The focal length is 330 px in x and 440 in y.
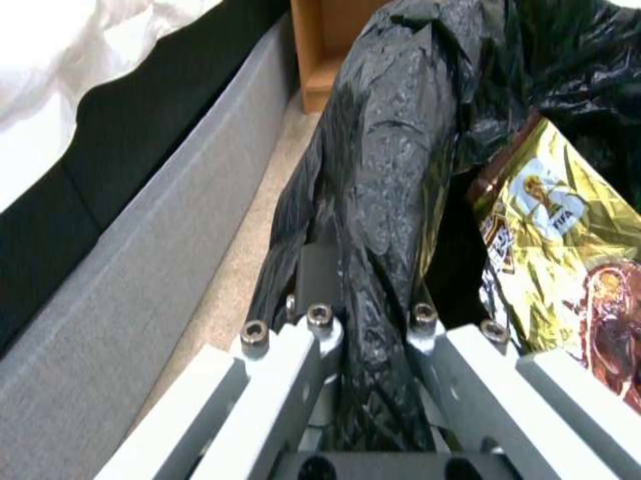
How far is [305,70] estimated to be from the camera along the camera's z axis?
0.959 meters

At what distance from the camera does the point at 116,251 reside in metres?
0.419

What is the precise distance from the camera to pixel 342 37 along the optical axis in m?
1.159

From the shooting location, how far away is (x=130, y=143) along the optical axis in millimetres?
464

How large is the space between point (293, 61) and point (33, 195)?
2.914 ft

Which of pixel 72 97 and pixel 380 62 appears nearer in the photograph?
pixel 380 62

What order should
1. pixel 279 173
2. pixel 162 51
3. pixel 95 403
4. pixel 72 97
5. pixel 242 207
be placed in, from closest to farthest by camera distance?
pixel 72 97, pixel 95 403, pixel 162 51, pixel 242 207, pixel 279 173

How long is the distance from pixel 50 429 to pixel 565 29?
1.649 feet

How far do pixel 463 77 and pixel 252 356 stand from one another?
10.9 cm

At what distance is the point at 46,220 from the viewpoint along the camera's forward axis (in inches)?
13.95

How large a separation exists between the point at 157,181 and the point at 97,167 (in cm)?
9.7

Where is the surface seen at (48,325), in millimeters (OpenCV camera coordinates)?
(-298, 71, 347)

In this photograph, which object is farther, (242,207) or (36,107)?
(242,207)

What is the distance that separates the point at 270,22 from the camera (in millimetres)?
944

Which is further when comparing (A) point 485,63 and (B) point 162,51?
(B) point 162,51

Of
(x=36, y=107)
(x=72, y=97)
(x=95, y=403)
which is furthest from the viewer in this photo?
(x=95, y=403)

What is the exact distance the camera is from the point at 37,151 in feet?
0.918

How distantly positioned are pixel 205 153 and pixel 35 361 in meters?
0.342

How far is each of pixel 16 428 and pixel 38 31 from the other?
0.931 feet

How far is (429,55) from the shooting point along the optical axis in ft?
0.396

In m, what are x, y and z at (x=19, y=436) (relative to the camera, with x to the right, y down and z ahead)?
(-0.303, 0.148, 0.319)

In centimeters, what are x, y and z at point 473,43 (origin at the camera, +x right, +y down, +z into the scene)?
(5.8, -5.7, 12.4)

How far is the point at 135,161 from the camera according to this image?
18.72 inches
